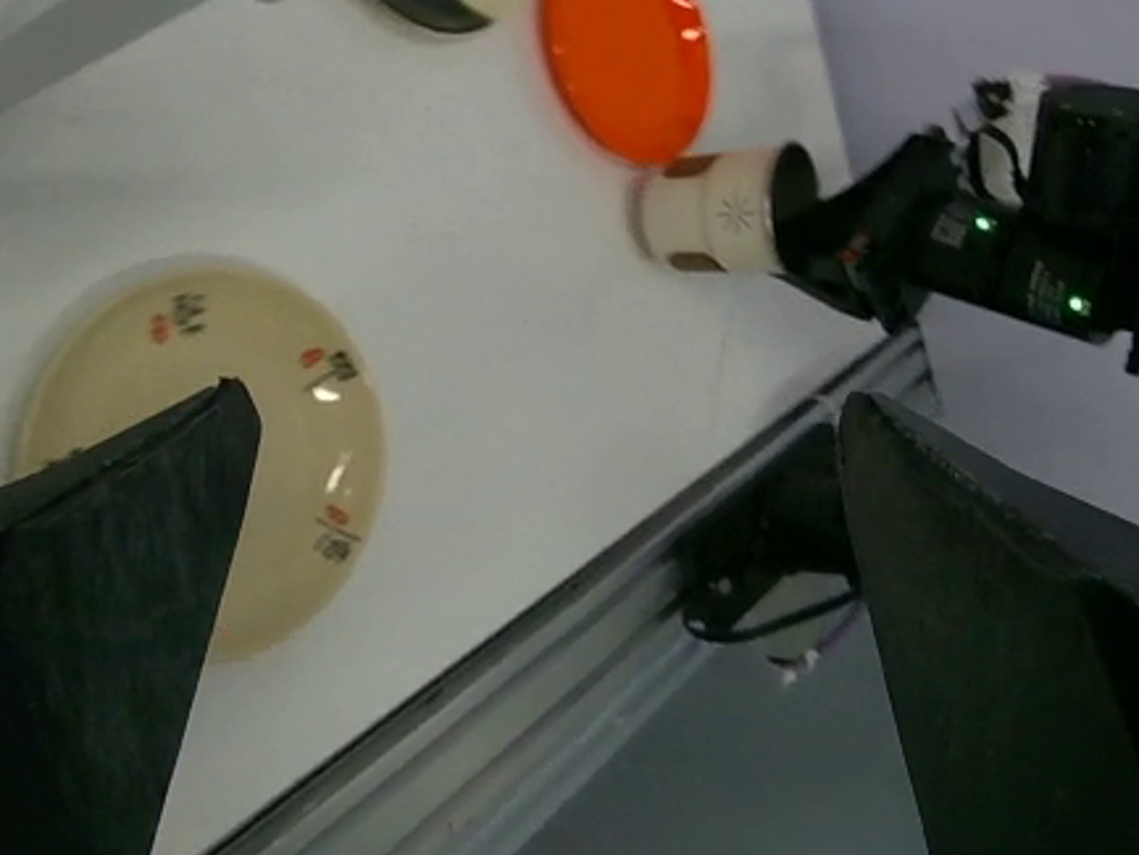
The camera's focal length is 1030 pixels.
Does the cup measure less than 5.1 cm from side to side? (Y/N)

N.

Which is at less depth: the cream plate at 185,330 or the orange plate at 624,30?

cream plate

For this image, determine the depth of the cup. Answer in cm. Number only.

60

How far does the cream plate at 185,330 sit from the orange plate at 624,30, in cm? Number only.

34

